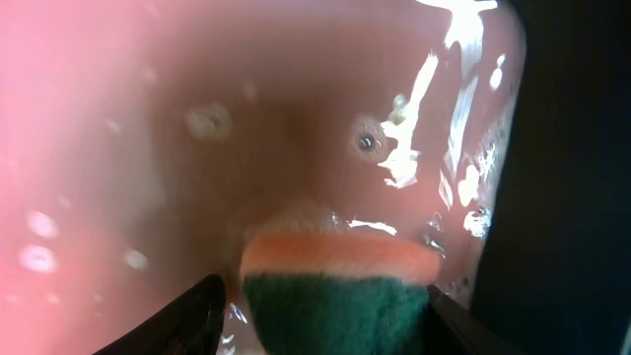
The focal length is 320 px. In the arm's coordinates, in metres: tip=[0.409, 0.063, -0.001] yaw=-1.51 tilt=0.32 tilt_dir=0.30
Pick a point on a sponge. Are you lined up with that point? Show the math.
Sponge: at (340, 258)
Going straight down, the gripper lands at: (313, 292)
Offset right in the picture ≈ 0.008 m
Offset up in the picture ≈ 0.018 m
Picture right, in the arm's axes = (cos(yaw), sin(yaw)) = (cos(-1.51), sin(-1.51)) = (0.061, -0.998)
Picture up, in the arm's axes = (-sin(yaw), cos(yaw)) = (0.998, 0.061)
Move = offset right × picture right + offset up × picture up = 0.008 × (0.061, -0.998) + 0.018 × (0.998, 0.061) = (0.018, -0.007) m
New position = tip + move = (0.409, 0.063) + (0.018, -0.007) = (0.427, 0.056) m
Length of the move = √(0.018² + (-0.007)²) = 0.019 m
Lined up (within 0.02 m)? 0.019 < 0.02, so yes
